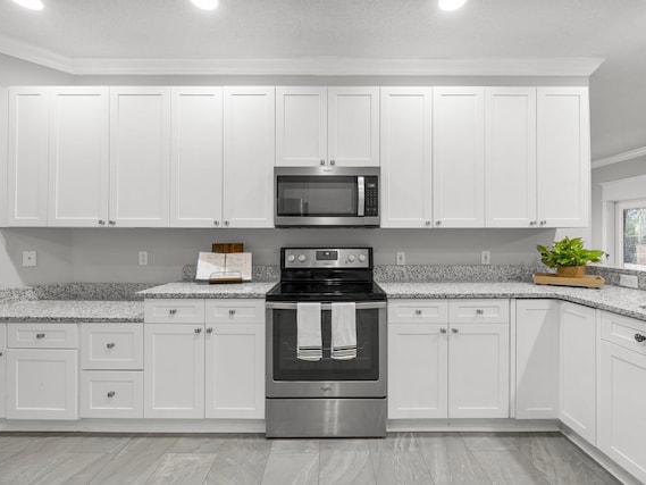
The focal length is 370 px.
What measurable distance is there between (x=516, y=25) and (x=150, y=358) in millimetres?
3214

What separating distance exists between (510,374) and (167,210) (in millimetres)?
2633

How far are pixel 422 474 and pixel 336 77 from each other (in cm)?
280

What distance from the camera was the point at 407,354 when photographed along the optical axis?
2.39 m

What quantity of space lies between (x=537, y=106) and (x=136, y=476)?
3.54 m

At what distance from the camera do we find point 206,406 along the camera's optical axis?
238cm

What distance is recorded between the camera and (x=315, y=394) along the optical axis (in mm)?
2343

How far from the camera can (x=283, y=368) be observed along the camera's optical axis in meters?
2.36

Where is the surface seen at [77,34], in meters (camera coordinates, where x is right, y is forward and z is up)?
(-1.69, 2.56, 1.44)

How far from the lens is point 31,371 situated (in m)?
2.35

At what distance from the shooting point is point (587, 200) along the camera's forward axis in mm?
2712

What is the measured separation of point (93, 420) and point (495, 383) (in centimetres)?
264

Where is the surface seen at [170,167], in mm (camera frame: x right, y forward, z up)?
(-1117, 2710, 550)

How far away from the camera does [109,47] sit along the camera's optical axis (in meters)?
2.71

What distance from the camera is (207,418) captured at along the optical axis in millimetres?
2394

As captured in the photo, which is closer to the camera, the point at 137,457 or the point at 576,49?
the point at 137,457

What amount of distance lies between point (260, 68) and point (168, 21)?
0.72 metres

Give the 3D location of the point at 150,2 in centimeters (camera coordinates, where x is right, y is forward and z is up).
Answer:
(-103, 221, 144)

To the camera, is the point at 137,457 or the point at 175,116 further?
the point at 175,116

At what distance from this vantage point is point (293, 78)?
2969 mm
